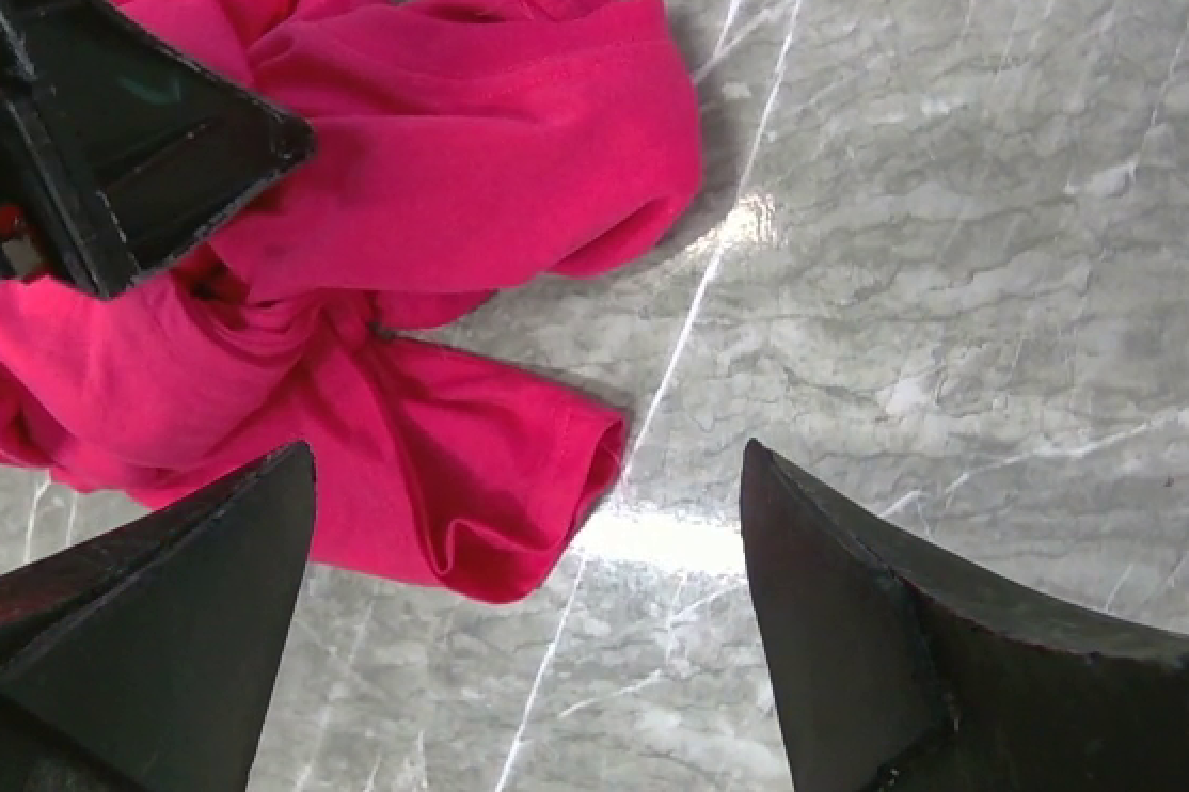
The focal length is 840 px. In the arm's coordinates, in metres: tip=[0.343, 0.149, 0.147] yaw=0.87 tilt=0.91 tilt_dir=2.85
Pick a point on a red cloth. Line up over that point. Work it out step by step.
Red cloth: pixel (504, 118)
Spot straight below the gripper: (730, 394)
Offset right in the image ~ -0.054 m
Offset up in the image ~ 0.083 m
Image right, in the arm's axes = (cos(yaw), sin(yaw)) = (cos(0.87), sin(0.87)) = (0.645, 0.764)
Image up, in the arm's axes = (-sin(yaw), cos(yaw)) = (-0.764, 0.645)
Move = offset right * image right + offset up * image up = -0.054 * (0.645, 0.764) + 0.083 * (-0.764, 0.645) = (-0.098, 0.012) m
Goal = tip + move = (0.343, 0.149) + (-0.098, 0.012) = (0.245, 0.161) m
Length of the move = sqrt((-0.098)**2 + 0.012**2) = 0.099 m
Already lined up (within 0.02 m)? 0.099 >= 0.02, so no
